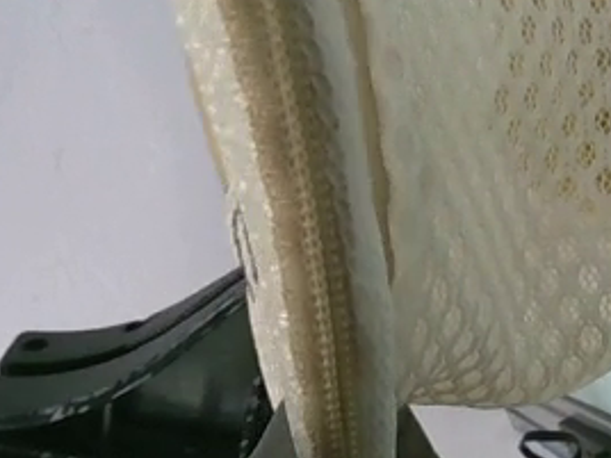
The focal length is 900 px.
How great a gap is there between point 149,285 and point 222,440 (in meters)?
0.555

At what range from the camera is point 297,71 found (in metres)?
0.078

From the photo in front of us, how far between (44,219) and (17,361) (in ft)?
1.773

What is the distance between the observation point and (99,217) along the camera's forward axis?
0.781 meters

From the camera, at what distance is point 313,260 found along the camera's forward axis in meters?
0.083

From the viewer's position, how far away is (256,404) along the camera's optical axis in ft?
0.793

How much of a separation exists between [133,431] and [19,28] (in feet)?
2.027

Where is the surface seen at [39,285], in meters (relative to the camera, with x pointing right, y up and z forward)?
(-0.228, -0.047, 0.777)

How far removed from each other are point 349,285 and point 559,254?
0.050 meters

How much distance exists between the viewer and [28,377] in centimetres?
25.7

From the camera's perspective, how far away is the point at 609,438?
1.664 ft

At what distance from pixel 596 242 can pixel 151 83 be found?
2.277 ft

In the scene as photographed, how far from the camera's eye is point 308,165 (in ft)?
0.263

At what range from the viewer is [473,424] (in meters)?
0.805

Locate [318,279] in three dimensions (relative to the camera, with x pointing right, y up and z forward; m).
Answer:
(0.001, -0.004, 0.083)

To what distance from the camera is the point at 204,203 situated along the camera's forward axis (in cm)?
78.6

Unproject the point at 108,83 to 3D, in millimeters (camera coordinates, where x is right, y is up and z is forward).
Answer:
(-168, 126, 782)
